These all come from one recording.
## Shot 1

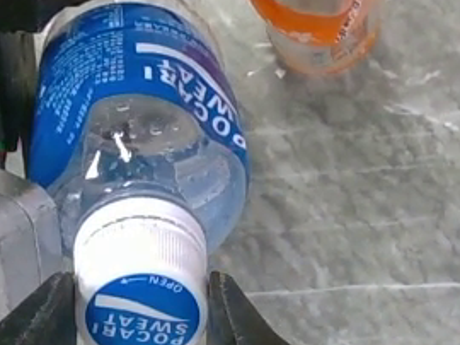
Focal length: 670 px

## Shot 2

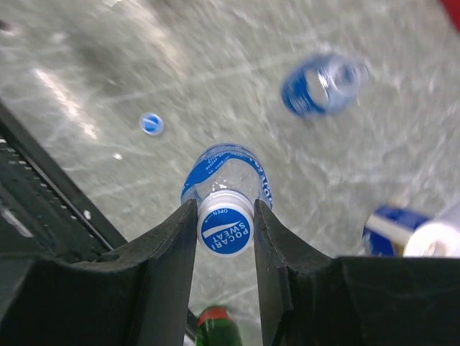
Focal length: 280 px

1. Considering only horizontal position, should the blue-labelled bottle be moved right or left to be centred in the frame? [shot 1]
right
